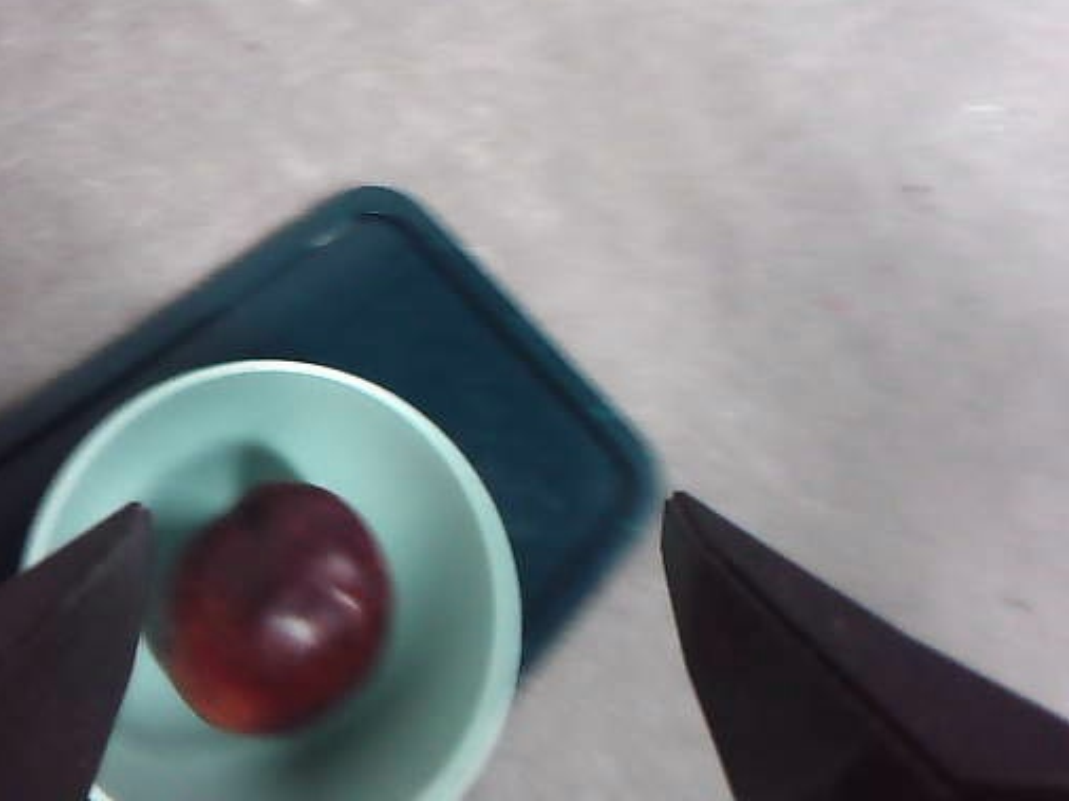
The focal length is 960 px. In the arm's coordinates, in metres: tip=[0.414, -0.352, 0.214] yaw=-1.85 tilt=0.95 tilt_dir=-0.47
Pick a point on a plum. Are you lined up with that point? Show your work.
Plum: pixel (282, 607)
Going straight down, the gripper lands at: (261, 721)
Error right in the image ≈ 0.001 m
Error up in the image ≈ 0.025 m
Image right, in the arm's axes = (cos(yaw), sin(yaw)) = (cos(-1.85), sin(-1.85)) = (-0.276, -0.961)
Image up, in the arm's axes = (-sin(yaw), cos(yaw)) = (0.961, -0.276)
Move = error right × image right + error up × image up = 0.001 × (-0.276, -0.961) + 0.025 × (0.961, -0.276) = (0.024, -0.008) m
Target = tip + move = (0.414, -0.352) + (0.024, -0.008) = (0.438, -0.360) m
Length of the move = √(0.024² + (-0.008)²) = 0.025 m
Lined up (within 0.02 m)? 0.025 ≥ 0.02, so no
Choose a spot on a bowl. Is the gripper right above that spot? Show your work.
Bowl: pixel (446, 504)
Going straight down, the gripper lands at: (261, 721)
Error right in the image ≈ 0.046 m
Error up in the image ≈ 0.057 m
Image right, in the arm's axes = (cos(yaw), sin(yaw)) = (cos(-1.85), sin(-1.85)) = (-0.276, -0.961)
Image up, in the arm's axes = (-sin(yaw), cos(yaw)) = (0.961, -0.276)
Move = error right × image right + error up × image up = 0.046 × (-0.276, -0.961) + 0.057 × (0.961, -0.276) = (0.042, -0.060) m
Target = tip + move = (0.414, -0.352) + (0.042, -0.060) = (0.456, -0.412) m
Length of the move = √(0.042² + (-0.060)²) = 0.073 m
Lined up (within 0.02 m)? 0.073 ≥ 0.02, so no
